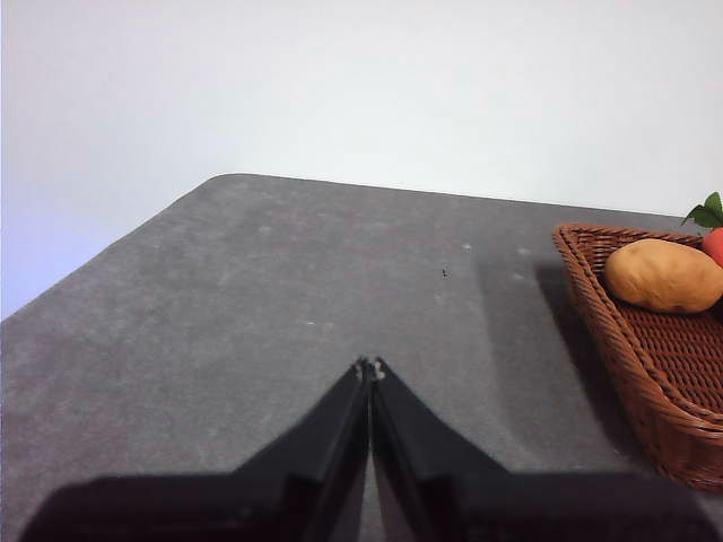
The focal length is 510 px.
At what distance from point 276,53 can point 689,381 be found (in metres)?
0.608

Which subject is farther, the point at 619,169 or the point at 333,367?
the point at 619,169

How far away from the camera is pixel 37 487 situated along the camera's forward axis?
0.263m

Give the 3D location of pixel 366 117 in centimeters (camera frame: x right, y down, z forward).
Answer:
(-0.5, -21.6, 71.9)

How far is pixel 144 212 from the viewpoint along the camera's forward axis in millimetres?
805

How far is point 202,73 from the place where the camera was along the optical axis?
0.711m

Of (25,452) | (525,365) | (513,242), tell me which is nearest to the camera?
(25,452)

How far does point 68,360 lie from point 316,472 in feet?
1.121

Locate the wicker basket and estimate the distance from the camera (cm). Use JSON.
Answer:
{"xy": [644, 361], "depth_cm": 29.5}

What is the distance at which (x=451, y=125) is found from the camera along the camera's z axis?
71.6 cm

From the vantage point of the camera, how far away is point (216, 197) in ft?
2.228

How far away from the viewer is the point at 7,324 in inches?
15.20

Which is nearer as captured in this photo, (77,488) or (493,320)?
(77,488)

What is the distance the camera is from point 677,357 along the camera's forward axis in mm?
397

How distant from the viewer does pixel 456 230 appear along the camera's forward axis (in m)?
0.633

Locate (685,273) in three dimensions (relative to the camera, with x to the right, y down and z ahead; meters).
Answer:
(0.261, 0.002, 0.428)

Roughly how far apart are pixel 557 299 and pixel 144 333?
363mm

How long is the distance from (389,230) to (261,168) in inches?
10.08
